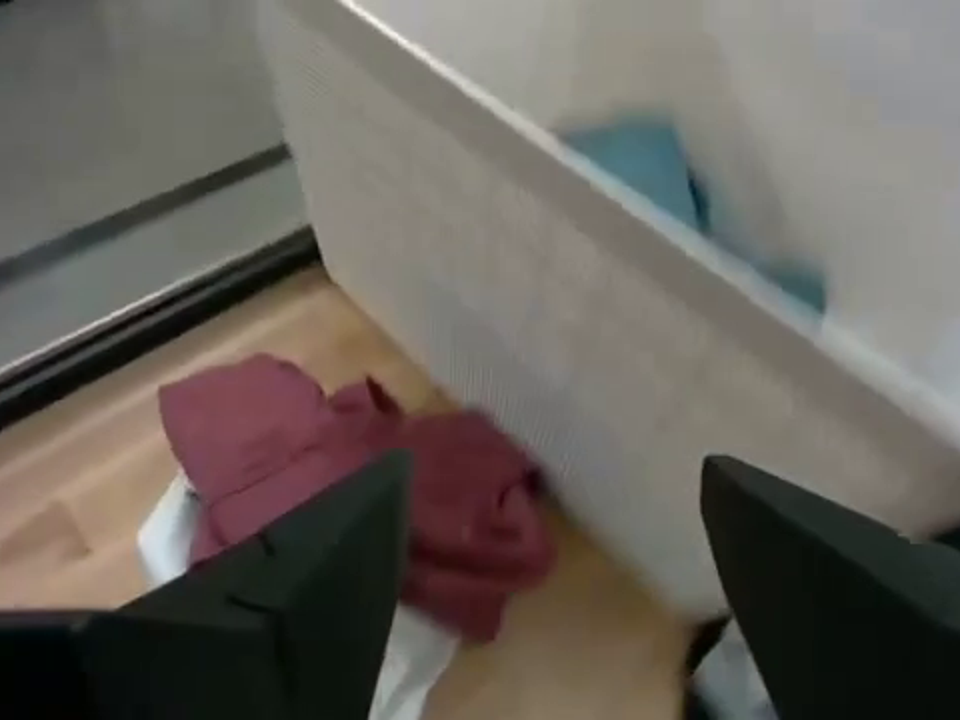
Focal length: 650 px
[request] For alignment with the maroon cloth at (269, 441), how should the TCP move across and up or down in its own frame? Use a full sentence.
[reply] It's 5.0 in to the left and 3.6 in down in the gripper's frame.
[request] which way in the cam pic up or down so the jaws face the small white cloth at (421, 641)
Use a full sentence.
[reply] Seen from the hand camera, aiming at the small white cloth at (421, 641) calls for a shift down.
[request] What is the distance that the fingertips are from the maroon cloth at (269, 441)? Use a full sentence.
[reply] The distance separating the maroon cloth at (269, 441) from the fingertips is 9.9 in.
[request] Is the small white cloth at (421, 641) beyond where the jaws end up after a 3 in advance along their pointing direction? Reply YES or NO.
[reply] YES
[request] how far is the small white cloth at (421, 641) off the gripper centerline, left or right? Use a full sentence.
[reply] The off-center distance of the small white cloth at (421, 641) from the gripper centerline is 1.8 in to the left.
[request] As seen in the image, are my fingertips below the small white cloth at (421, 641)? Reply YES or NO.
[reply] NO.
